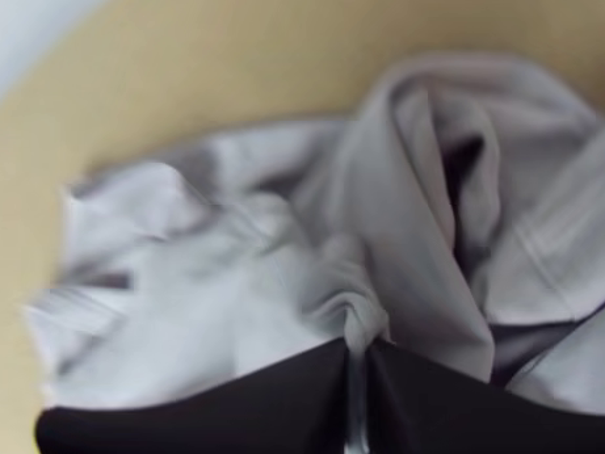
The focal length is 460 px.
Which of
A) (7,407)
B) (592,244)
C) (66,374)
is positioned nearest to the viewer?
(592,244)

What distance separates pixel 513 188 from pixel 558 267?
0.03 meters

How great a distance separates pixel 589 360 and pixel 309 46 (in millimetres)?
220

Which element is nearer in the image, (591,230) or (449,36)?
(591,230)

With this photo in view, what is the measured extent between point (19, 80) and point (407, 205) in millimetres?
361

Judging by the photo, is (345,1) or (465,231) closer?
(465,231)

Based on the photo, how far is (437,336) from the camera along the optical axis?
5.11 inches

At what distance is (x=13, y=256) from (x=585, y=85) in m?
0.37

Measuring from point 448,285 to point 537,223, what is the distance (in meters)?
0.04

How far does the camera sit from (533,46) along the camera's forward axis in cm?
22.4

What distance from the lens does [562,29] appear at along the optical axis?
22.3cm

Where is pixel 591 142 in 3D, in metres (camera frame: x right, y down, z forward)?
(0.113, -0.034, 0.152)

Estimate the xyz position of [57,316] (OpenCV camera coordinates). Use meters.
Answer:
(-0.133, 0.047, 0.216)

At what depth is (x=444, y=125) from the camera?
0.15 meters

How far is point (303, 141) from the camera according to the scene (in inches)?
8.33

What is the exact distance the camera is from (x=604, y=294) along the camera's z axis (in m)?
0.12

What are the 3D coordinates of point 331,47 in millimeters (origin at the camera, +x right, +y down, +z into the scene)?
(15, -104, 250)

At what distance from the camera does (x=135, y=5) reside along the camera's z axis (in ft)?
0.99

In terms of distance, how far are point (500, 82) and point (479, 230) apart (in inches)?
3.24

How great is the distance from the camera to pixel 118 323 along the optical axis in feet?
0.66

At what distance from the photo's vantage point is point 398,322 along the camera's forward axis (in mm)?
134

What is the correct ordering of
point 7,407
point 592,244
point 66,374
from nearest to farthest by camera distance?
point 592,244 < point 66,374 < point 7,407
